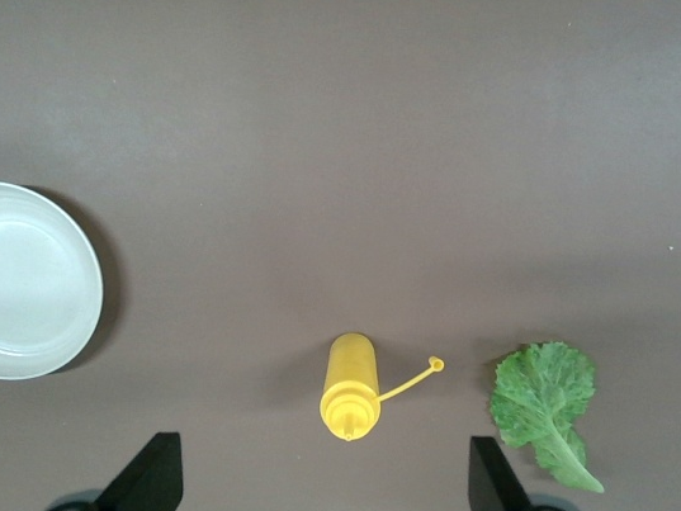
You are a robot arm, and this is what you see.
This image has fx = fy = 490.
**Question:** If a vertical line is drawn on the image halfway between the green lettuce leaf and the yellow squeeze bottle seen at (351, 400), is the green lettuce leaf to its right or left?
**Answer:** right

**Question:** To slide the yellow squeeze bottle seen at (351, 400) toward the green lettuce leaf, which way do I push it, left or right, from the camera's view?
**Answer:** right

